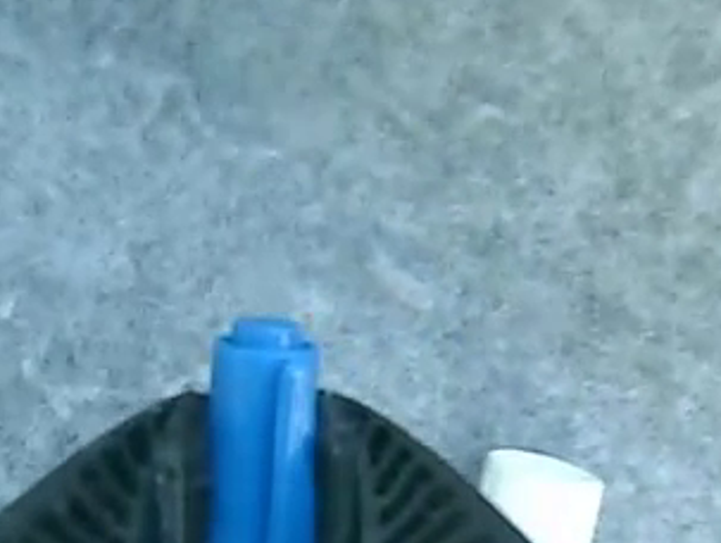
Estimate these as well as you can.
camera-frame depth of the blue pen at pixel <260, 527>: 123 mm
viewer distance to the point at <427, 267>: 194 mm
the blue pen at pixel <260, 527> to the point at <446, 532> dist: 26 mm
